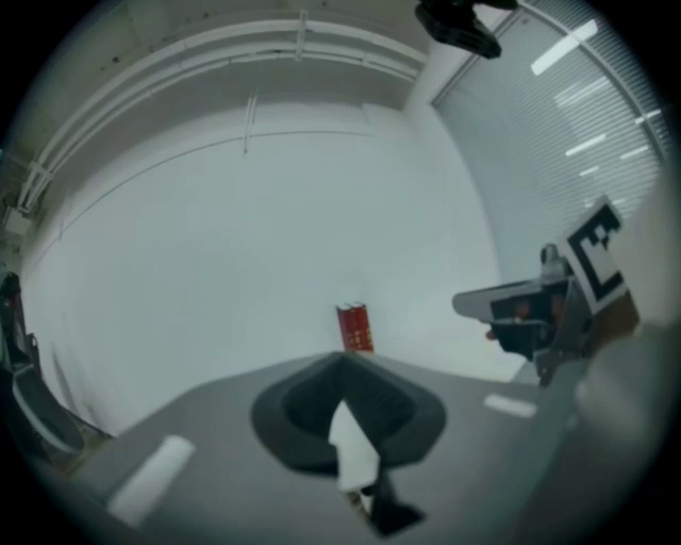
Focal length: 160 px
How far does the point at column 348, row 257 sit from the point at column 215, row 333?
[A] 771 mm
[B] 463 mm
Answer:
[A]
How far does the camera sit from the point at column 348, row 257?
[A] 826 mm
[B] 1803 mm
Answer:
[A]
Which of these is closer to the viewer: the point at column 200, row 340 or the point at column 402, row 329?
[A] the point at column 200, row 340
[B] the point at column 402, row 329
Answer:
[A]
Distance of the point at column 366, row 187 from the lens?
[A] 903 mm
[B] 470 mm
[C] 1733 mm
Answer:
[A]
